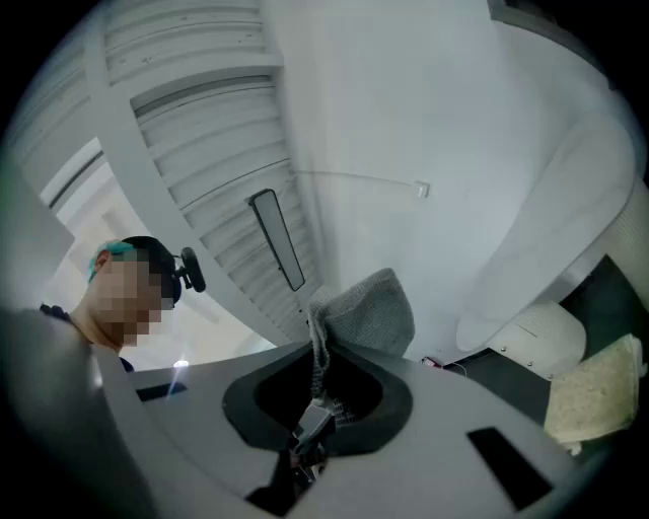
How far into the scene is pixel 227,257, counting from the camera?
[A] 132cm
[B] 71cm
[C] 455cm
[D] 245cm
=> A
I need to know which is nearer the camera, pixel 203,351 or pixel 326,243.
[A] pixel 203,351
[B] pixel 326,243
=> B
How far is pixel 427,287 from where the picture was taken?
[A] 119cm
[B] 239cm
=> A
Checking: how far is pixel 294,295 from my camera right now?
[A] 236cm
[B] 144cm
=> A
